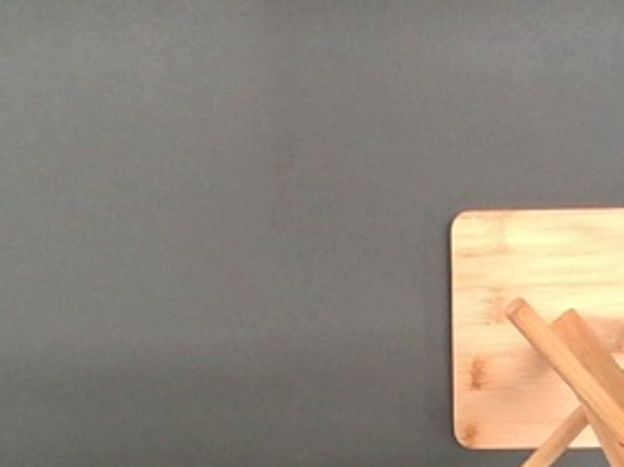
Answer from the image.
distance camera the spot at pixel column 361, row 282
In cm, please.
57.9
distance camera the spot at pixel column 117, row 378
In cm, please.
60.9
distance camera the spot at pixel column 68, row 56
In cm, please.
58.3
